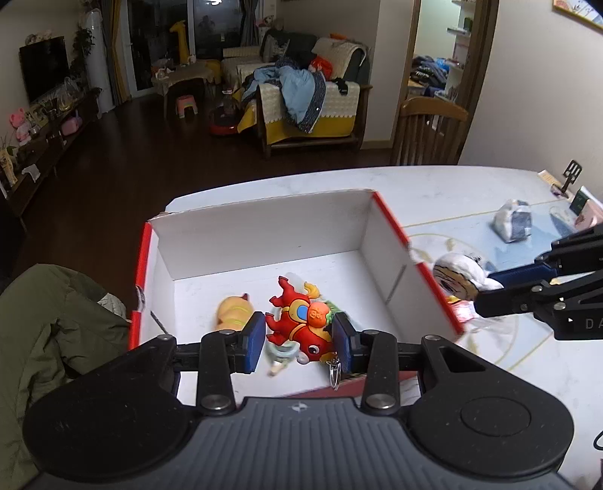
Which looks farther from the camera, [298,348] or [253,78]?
[253,78]

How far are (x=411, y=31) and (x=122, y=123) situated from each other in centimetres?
327.1

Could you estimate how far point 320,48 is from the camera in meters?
1.938

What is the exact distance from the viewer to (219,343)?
93 millimetres

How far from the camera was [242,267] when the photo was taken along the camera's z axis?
15.02 inches

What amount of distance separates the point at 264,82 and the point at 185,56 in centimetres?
292.4

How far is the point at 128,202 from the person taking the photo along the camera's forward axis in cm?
166.2

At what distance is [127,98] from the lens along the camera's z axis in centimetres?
343.6

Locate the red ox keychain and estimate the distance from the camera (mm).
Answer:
(302,324), 152 mm

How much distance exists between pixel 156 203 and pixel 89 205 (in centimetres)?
61.9

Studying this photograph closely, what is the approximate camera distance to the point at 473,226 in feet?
1.572

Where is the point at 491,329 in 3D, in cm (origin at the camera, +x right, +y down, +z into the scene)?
(27.8, 11.2, 32.5)

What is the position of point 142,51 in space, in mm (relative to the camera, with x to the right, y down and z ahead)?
(-2450, -3147, 3087)

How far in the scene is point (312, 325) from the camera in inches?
5.91

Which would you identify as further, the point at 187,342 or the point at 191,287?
the point at 191,287

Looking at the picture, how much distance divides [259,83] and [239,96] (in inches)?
24.13

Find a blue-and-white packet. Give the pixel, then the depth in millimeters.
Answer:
(513, 222), 436 millimeters

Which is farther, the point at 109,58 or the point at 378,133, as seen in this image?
the point at 109,58

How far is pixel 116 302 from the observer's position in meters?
0.577

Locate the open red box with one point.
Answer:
(264, 234)
